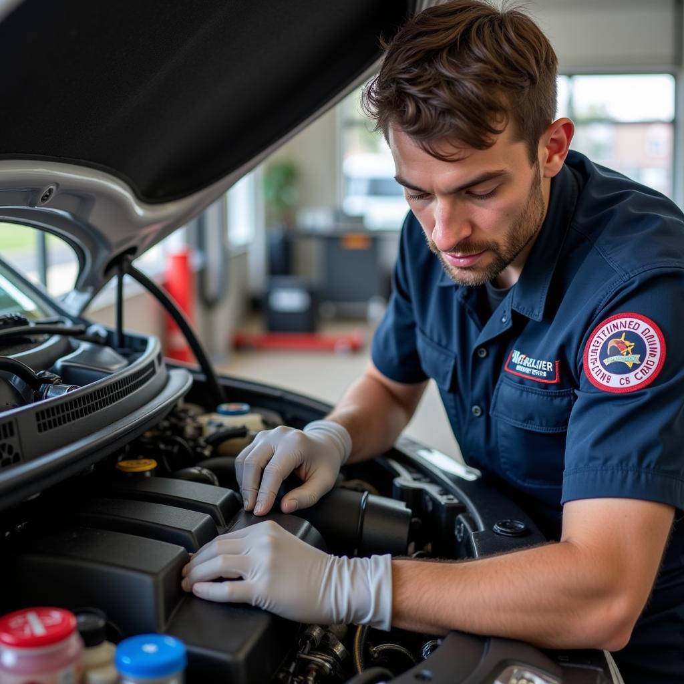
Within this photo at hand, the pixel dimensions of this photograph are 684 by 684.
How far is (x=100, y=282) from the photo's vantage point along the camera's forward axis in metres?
1.59

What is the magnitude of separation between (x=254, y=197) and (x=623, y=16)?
416 cm

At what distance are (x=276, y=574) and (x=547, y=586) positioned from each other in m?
0.31

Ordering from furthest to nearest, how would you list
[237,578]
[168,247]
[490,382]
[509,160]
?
1. [168,247]
2. [490,382]
3. [509,160]
4. [237,578]

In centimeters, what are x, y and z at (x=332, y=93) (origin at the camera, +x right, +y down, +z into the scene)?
(-2, -45, 144)

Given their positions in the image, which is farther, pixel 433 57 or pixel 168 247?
pixel 168 247

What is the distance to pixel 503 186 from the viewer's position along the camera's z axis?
3.73ft

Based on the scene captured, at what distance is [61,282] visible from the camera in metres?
4.16

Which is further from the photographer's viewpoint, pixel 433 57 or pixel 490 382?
pixel 490 382

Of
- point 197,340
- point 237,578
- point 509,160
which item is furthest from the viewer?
point 197,340

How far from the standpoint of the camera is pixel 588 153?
8.58m

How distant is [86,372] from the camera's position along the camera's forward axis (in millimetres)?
1221

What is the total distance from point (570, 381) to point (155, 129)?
757 mm

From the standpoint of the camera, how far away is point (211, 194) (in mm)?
1600

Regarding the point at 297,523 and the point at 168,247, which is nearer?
the point at 297,523

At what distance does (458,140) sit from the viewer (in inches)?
42.5

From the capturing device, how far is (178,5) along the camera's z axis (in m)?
0.95

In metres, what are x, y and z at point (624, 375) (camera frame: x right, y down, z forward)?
(0.37, 0.04, 1.03)

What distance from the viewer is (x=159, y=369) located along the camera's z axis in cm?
140

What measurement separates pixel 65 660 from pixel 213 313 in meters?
5.24

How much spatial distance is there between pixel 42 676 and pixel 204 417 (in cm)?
90

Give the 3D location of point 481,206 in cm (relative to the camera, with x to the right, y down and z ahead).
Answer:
(20, -20, 115)

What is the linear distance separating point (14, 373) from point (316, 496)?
17.9 inches
